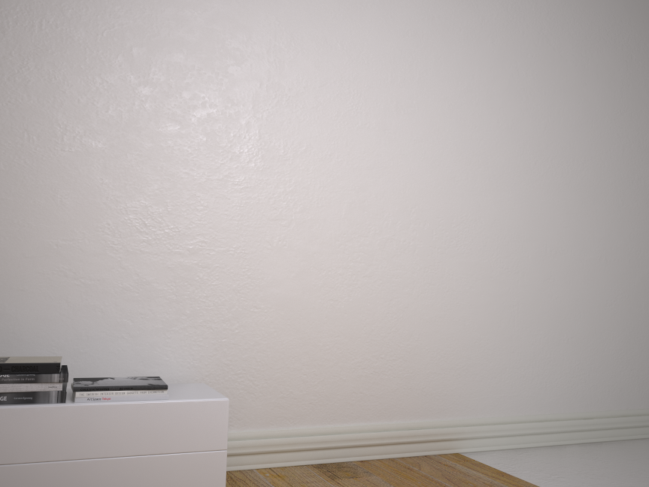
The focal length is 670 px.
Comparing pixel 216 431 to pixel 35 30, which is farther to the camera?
pixel 35 30

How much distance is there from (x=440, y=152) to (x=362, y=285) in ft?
2.91

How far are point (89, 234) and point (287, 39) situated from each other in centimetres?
138

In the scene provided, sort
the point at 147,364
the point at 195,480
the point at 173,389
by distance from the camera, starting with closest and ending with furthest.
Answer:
the point at 195,480 → the point at 173,389 → the point at 147,364

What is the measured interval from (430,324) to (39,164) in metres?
2.09

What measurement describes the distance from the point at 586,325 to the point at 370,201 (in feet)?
5.30

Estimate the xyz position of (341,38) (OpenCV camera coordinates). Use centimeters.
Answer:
(9, -108, 350)

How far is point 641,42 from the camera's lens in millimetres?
4334

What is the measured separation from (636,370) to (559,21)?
2227mm

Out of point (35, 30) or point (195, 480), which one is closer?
point (195, 480)

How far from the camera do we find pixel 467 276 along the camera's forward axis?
372 cm

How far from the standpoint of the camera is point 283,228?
3321 mm

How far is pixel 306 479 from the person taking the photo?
303 centimetres

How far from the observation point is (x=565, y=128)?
4.05 m

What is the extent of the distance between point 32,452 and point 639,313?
3.55m

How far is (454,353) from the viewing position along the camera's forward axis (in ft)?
12.0

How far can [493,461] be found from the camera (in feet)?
11.5

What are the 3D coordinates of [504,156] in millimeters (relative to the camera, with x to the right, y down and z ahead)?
(1051, -506, 3863)

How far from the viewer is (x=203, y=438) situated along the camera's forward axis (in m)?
2.59

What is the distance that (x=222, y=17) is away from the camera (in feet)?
10.7

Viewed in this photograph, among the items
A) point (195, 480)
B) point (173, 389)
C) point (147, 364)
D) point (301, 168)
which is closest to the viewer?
point (195, 480)

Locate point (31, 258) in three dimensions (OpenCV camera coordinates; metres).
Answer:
(-1.26, 0.06, 2.88)

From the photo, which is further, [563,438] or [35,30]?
[563,438]
